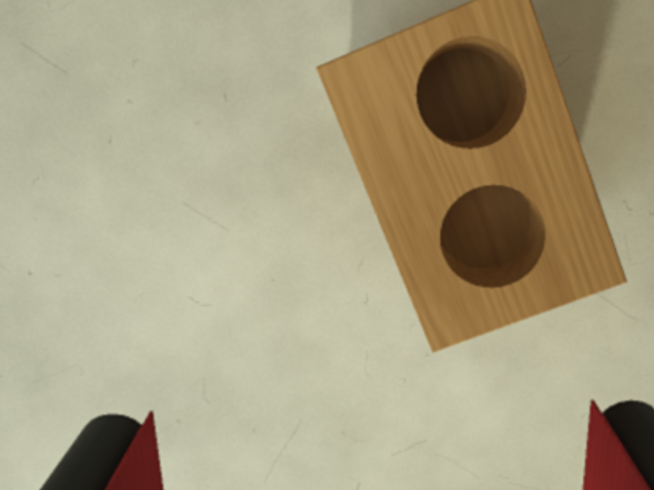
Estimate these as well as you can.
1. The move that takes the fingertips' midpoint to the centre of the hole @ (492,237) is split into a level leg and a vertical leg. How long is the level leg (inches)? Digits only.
1.7
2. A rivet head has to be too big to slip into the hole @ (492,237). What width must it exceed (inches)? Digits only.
1.0
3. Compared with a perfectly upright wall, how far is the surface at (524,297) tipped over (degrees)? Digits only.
90
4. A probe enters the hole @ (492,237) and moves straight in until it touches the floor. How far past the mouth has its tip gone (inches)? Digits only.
0.8
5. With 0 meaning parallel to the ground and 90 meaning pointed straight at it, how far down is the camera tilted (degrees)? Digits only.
77
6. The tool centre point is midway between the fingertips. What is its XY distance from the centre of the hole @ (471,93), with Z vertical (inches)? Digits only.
2.8
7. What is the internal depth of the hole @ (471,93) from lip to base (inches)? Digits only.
1.3
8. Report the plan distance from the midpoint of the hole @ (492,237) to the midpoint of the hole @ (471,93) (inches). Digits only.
1.3
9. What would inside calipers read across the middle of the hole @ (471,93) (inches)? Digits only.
1.0
